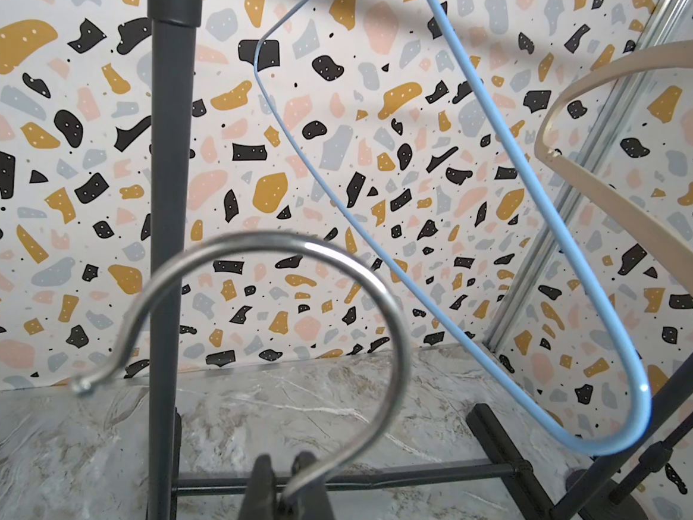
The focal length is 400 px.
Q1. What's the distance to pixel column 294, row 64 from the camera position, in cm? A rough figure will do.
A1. 53 centimetres

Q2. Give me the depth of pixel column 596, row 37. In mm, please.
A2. 732 millimetres

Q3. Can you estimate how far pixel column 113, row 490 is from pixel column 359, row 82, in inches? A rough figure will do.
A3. 25 inches

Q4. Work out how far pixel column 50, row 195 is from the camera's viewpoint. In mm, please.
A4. 456 millimetres

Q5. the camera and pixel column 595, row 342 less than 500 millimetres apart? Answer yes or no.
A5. no

